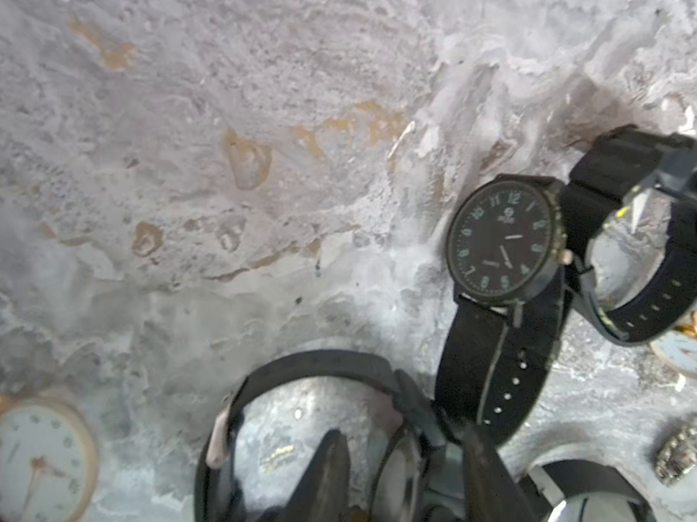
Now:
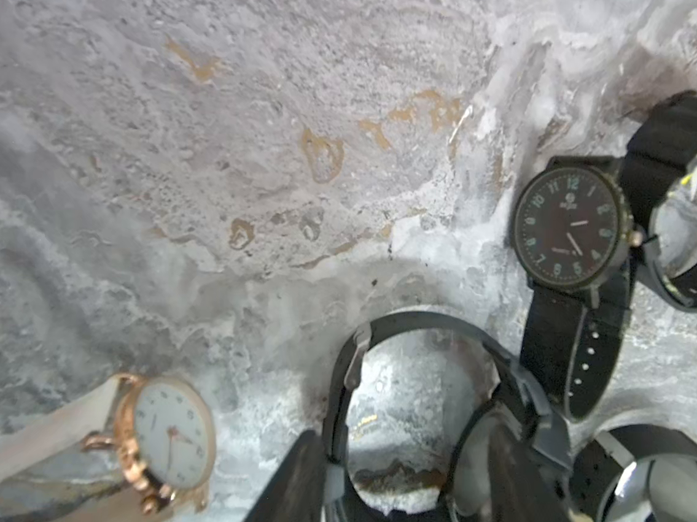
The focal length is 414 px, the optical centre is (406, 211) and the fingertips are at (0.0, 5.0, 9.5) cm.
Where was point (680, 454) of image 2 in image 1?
[611, 493]
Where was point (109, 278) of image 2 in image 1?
out of view
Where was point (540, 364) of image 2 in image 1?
[456, 384]
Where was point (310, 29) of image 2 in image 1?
[241, 25]
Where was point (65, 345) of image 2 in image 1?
out of view
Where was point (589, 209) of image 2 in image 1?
[525, 224]
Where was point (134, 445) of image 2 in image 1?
out of view
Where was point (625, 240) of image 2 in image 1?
[555, 255]
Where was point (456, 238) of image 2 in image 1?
[391, 258]
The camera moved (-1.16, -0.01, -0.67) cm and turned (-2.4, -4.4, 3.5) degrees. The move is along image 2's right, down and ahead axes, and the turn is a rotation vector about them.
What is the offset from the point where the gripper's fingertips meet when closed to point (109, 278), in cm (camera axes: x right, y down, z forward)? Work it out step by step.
Same point in image 1: out of view, so can't triangulate
Estimated depth ≈ 11.4 cm
Right of the camera = (x − centre x) × depth / focal length = (109 − 406) × 11.4 / 414 = -8.2 cm
Down from the camera = (y − centre y) × depth / focal length = (278 − 211) × 11.4 / 414 = 1.8 cm
Offset = (right, down, depth) − fingertips = (-8.2, 1.8, 11.4) − (0.0, 5.0, 9.5) = (-8.2, -3.2, 1.9) cm
Between the fingers? no
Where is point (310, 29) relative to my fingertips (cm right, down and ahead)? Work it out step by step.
Same point in image 1: (241, 25)
Lens distortion: small
With the camera's turn undone = (241, 25) rotated by (2.4, 4.4, -3.5) degrees = (263, 19)
Parallax in x = 263 − 310 = -47 px
Pixels from centre = 263 − 406 = -143 px
Depth = (focal length × move right − pixels from centre × move ahead) / parallax = (414 × (-1.16) − (-143) × (-0.67)) / (-47) = (-480.24 − 95.81) / (-47) = -576.05 / (-47) = 12.3 cm
Right of the camera ≈ -2.8 cm
Down from the camera ≈ -5.1 cm
Offset = (right, down, depth) − fingertips = (-2.8, -5.1, 12.3) − (0.0, 5.0, 9.5) = (-2.8, -10.1, 2.8) cm
Between the fingers? no
